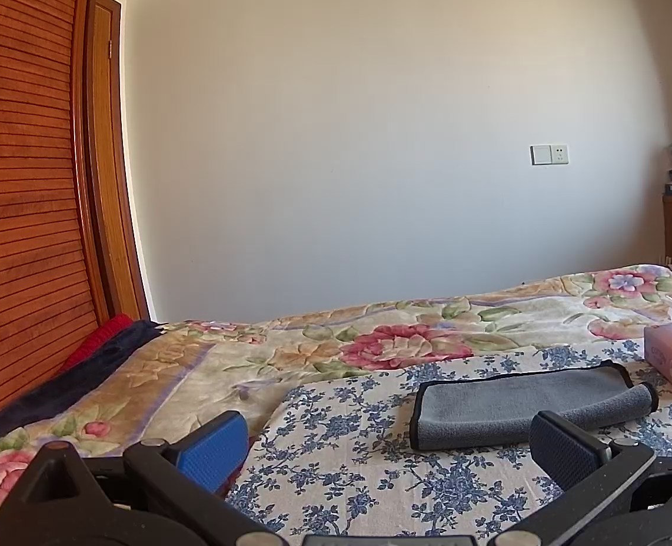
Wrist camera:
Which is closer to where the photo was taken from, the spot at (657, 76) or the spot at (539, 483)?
spot at (539, 483)

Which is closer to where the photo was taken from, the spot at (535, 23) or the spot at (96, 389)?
spot at (96, 389)

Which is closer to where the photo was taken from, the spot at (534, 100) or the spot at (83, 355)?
spot at (83, 355)

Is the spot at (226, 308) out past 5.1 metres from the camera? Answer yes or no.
No.

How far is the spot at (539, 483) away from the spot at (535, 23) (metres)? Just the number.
2.00

